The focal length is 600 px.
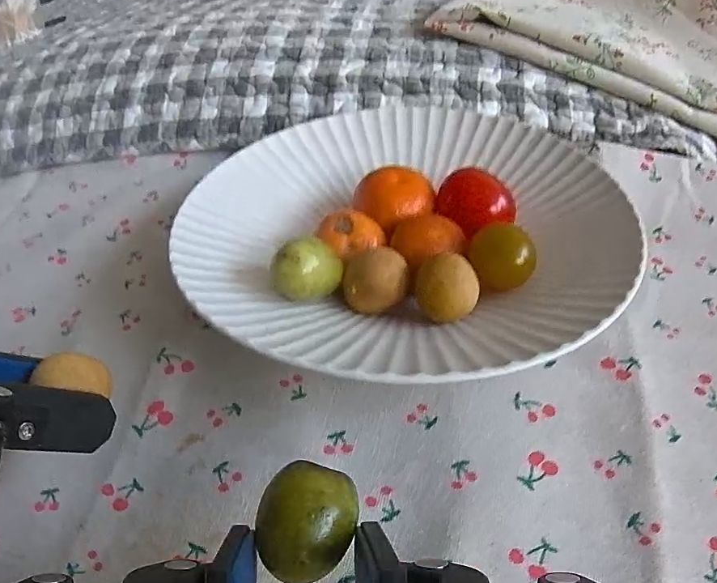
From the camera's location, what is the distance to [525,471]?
0.686 ft

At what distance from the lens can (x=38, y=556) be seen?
18.9 centimetres

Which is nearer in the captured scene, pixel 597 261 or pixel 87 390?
pixel 87 390

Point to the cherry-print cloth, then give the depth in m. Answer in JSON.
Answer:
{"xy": [712, 449], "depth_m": 0.208}

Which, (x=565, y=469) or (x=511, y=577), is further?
(x=565, y=469)

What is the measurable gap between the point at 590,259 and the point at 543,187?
0.212 ft

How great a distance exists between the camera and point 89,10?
0.682 m

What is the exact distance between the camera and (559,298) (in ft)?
0.789

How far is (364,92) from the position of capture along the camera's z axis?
39.2 cm

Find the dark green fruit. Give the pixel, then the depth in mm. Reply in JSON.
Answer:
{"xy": [307, 522], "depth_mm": 126}

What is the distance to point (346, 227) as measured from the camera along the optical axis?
274 mm

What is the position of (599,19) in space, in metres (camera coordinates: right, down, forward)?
(0.207, -0.240, 0.455)

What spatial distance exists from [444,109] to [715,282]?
18.3cm

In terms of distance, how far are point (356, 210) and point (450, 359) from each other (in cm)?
11.4

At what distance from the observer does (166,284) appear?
304 millimetres

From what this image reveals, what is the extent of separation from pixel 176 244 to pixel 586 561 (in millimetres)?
212

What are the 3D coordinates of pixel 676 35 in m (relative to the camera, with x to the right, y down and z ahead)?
(0.275, -0.232, 0.440)

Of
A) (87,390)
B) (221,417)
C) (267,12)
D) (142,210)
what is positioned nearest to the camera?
(87,390)

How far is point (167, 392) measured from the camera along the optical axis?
25.0cm
